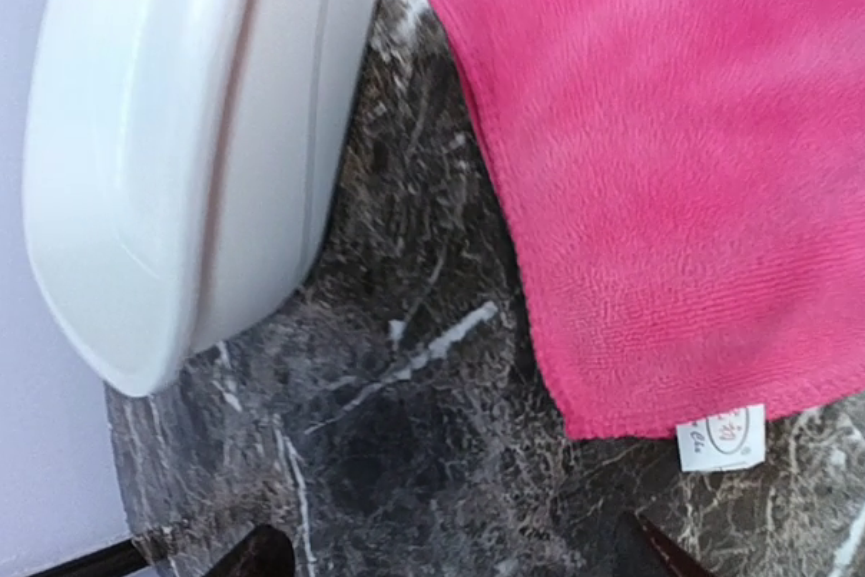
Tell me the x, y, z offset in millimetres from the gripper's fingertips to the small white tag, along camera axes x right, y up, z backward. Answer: (75, 13, -21)
